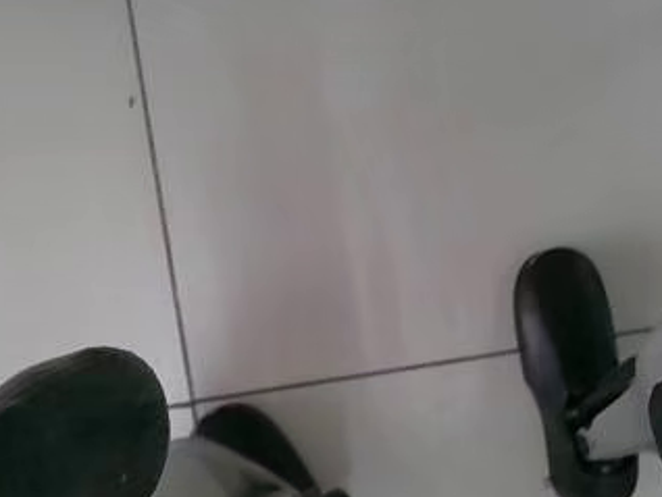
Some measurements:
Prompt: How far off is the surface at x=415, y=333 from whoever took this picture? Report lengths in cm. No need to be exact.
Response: 60

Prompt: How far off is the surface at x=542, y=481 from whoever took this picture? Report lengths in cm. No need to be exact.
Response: 60

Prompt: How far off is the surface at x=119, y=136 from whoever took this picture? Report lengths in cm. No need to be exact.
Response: 59

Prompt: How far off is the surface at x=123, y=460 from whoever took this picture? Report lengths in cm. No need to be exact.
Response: 9

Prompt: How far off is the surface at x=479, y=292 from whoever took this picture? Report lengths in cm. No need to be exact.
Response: 61

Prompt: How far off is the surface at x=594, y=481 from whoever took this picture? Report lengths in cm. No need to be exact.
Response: 59

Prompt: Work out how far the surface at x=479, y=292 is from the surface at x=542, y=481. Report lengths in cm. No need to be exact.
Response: 15

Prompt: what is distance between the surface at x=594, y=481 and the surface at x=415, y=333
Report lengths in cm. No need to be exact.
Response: 17

